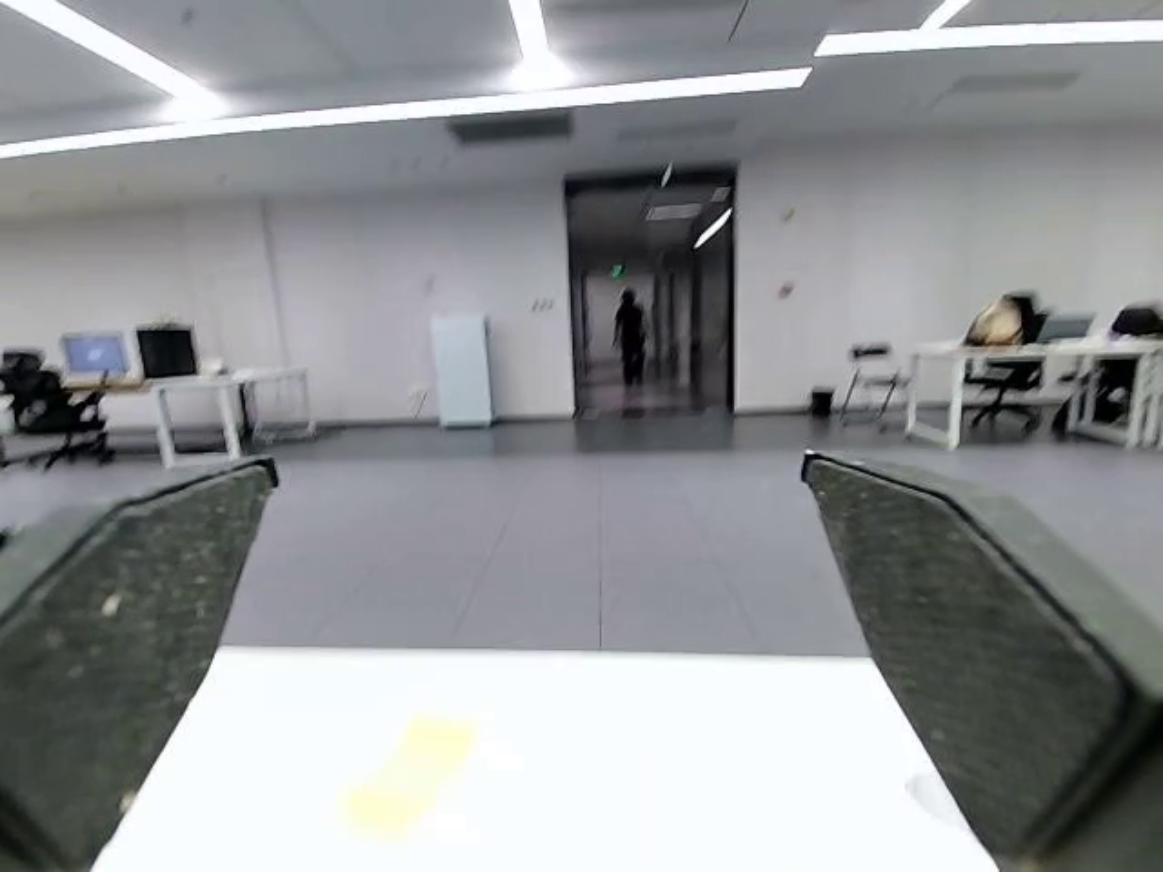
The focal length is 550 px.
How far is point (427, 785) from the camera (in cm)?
34.7
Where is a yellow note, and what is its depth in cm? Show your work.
Location: (397, 798)
Endpoints: (366, 831), (456, 721)
Size in the image = sqrt((456 - 366)^2 + (831 - 721)^2) = 142 px
Actual size ≈ 8.8 cm
Distance from the camera = focal length * actual size / size in the image = 550 * 8.8 / 142 = 34.1 cm
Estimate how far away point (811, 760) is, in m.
0.359
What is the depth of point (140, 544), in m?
0.064
